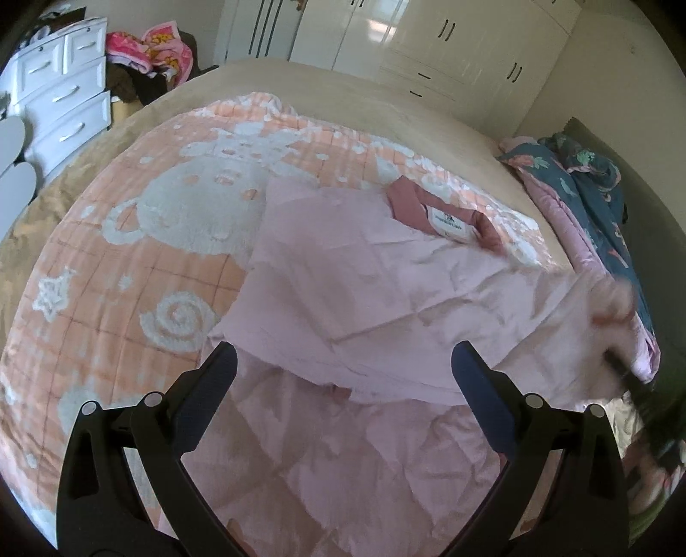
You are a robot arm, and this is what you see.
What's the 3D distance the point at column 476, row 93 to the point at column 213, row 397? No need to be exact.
Somewhere around 289 cm.
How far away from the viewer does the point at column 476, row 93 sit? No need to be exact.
That's 189 cm.
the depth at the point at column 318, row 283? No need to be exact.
Roughly 21 cm.
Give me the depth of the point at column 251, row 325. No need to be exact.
19 cm or so.
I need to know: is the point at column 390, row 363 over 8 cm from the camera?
Yes.
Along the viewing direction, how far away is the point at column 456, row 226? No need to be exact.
That's 41 cm.
